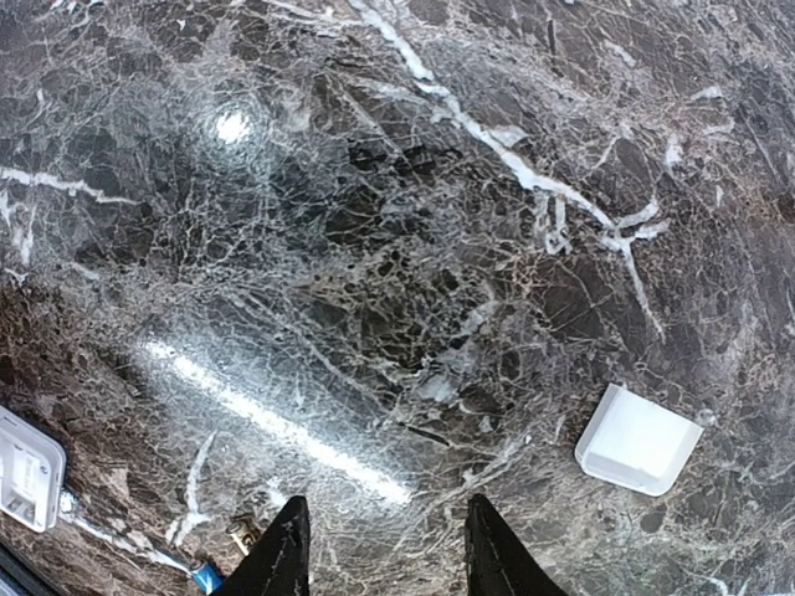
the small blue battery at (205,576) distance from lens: 15.7 cm.
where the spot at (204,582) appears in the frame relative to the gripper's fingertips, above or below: Below.
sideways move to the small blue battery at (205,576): Left by 8.5 cm.
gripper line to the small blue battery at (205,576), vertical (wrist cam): Down by 9.7 cm.
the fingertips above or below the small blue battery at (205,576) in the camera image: Above.
